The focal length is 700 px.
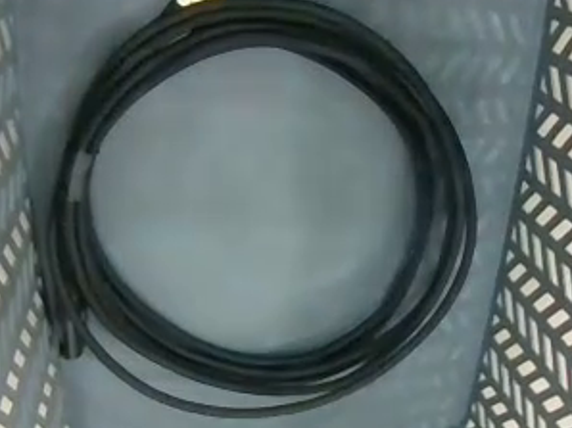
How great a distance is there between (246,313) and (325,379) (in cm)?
4.6

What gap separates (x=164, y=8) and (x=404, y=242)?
14.3 centimetres

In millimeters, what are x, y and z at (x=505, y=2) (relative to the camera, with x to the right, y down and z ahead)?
(84, -84, 256)

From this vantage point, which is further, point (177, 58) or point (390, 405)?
point (390, 405)

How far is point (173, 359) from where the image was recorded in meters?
0.291

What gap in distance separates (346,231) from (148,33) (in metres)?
0.118

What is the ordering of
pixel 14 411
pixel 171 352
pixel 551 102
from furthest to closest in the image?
pixel 171 352, pixel 551 102, pixel 14 411

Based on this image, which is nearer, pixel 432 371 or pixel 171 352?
pixel 171 352

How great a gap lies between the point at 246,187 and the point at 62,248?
78mm

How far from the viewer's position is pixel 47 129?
0.252 meters

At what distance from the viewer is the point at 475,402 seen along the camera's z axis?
1.116ft

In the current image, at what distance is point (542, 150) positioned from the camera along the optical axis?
272 mm

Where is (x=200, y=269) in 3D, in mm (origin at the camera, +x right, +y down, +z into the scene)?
(-37, 23, 295)

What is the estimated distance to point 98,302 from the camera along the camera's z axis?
0.903 feet

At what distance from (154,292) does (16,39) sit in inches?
4.81

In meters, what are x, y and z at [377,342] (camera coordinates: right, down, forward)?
(0.040, 0.057, 0.305)

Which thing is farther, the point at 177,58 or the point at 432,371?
the point at 432,371

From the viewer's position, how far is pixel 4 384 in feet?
0.698

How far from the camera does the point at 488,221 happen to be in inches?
11.81

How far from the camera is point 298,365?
30.9 cm

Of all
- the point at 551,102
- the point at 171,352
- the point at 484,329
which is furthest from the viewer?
the point at 484,329

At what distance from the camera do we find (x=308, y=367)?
1.010ft

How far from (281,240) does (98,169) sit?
3.21 inches
